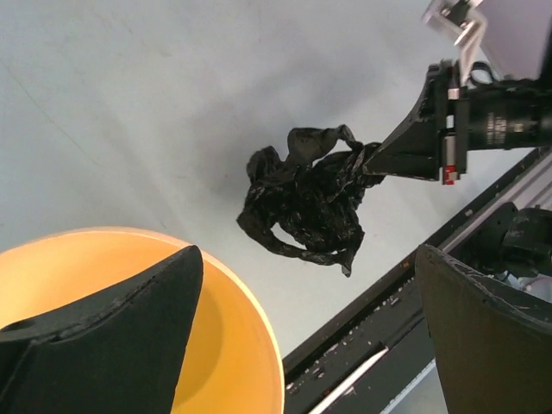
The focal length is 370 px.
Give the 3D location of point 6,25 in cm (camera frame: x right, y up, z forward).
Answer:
(-33.1, 22.4, 49.0)

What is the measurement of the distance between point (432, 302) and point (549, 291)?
636 mm

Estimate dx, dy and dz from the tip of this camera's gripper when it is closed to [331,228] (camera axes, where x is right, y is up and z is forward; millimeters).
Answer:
(47, -5, 242)

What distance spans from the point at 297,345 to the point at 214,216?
210mm

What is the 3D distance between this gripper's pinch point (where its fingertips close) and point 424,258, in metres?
0.045

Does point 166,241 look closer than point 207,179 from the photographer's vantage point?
Yes

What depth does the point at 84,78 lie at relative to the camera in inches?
19.67

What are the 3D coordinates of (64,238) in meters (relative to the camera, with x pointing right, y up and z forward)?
(-0.133, -0.020, 0.247)

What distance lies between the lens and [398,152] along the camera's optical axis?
1.153ft

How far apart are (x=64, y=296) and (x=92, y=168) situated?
0.233 m

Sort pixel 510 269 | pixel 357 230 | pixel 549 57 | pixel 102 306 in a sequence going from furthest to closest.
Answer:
pixel 510 269
pixel 357 230
pixel 549 57
pixel 102 306

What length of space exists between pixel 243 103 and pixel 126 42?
0.171 meters

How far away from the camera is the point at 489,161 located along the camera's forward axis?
61.7 centimetres

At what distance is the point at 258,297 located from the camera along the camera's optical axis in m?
0.505

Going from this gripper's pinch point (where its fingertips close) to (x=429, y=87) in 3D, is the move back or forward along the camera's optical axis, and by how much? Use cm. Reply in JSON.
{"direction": "forward", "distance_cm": 16.0}

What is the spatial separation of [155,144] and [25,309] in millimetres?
273

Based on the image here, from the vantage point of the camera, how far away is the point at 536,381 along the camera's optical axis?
0.065 meters

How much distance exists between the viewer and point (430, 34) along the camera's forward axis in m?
0.625

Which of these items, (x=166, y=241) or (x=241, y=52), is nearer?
(x=166, y=241)

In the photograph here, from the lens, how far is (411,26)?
61.8 centimetres

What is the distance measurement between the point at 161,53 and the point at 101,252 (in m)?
0.355

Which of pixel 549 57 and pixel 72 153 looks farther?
pixel 72 153

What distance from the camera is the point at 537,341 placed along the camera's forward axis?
64 mm

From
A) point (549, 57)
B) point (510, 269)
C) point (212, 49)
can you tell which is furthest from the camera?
point (212, 49)

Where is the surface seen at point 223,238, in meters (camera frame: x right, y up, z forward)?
(-0.068, -0.042, 0.507)

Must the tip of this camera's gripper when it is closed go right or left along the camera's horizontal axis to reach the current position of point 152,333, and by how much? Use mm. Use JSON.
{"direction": "left", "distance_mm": 47}

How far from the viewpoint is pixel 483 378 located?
0.086 m
